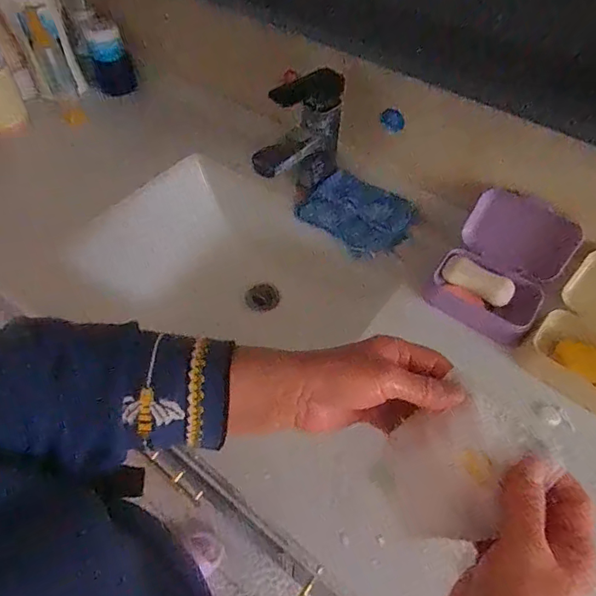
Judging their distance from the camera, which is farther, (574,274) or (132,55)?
(132,55)

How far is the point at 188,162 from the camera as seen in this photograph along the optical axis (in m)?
0.706

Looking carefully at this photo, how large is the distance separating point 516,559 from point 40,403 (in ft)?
0.992

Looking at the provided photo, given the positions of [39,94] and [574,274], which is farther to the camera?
[39,94]

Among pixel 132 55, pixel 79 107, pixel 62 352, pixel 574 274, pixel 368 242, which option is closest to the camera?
pixel 62 352

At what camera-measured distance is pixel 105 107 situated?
2.701 ft

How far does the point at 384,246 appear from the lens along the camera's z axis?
2.161 feet

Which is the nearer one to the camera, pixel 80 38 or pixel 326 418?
pixel 326 418

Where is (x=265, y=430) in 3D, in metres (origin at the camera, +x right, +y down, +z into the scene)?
(-0.024, 0.097, 0.314)

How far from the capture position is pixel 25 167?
2.779 feet

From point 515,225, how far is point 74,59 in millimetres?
751

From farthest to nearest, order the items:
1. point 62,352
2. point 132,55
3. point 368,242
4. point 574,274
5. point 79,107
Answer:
point 79,107, point 132,55, point 368,242, point 574,274, point 62,352

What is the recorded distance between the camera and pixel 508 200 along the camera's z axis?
0.568 meters

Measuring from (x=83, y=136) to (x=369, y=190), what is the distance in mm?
596

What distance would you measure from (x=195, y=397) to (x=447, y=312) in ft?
1.238

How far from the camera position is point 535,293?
566 mm

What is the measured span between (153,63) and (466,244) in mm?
604

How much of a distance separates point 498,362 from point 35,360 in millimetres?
486

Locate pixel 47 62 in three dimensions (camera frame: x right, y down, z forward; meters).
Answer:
(-0.418, -0.393, 0.722)

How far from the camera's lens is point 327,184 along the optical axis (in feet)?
2.221

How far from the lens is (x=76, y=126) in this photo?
2.773ft

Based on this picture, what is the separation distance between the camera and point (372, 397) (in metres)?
0.305

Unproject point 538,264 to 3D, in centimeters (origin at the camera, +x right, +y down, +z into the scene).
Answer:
(31.4, -4.3, 56.3)
